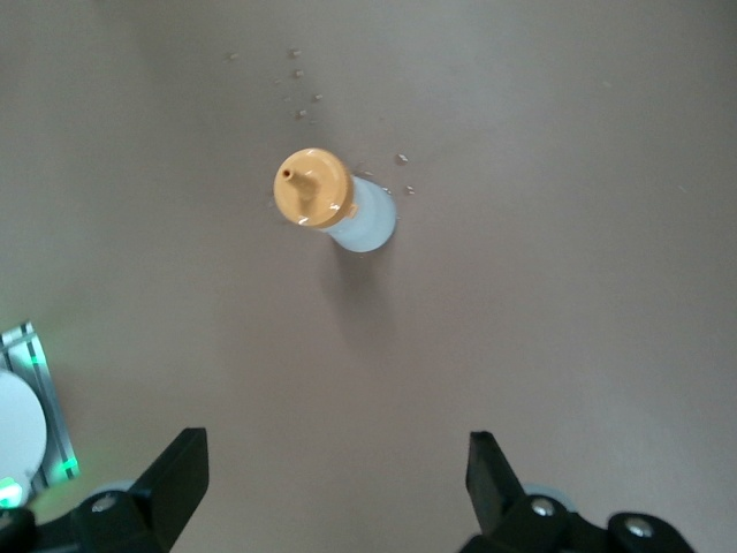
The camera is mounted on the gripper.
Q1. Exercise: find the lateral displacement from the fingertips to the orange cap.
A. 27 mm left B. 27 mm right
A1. A

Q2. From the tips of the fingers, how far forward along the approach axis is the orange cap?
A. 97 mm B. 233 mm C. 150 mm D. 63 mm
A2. C

